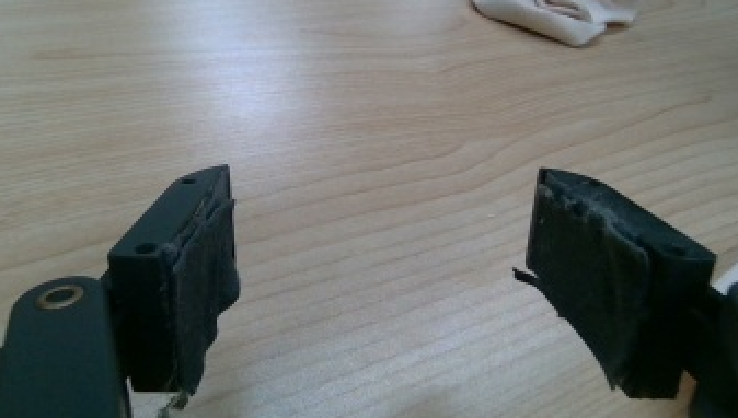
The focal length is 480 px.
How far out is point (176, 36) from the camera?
207 mm

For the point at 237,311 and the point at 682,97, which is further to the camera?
the point at 682,97

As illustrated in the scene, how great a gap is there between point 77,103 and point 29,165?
0.033 m

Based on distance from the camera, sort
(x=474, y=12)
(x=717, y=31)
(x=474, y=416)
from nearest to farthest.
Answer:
(x=474, y=416), (x=474, y=12), (x=717, y=31)

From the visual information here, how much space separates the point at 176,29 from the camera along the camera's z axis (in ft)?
0.690

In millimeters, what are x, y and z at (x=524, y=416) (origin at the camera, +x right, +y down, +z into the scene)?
(39, 52, 124)

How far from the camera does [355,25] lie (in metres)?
0.242

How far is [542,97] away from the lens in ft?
0.744

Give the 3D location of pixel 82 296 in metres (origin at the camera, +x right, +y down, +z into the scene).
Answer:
(-0.040, 0.012, 0.063)

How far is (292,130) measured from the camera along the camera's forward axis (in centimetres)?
17.9

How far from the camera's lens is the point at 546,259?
94 mm

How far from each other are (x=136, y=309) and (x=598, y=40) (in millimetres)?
293

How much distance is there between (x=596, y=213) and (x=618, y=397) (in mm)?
78

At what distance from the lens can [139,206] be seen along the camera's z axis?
0.142m

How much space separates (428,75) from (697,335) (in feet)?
0.570

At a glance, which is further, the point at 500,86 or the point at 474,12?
the point at 474,12

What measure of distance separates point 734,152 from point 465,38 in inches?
5.29

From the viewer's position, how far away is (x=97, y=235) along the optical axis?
13.3cm

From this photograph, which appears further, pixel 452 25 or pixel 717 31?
pixel 717 31

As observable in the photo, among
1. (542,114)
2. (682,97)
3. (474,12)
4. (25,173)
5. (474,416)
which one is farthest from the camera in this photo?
(474,12)

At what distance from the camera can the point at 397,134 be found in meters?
0.189

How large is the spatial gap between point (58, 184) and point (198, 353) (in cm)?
10.1

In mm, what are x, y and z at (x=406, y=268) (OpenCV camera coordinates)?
(11, 18, 147)
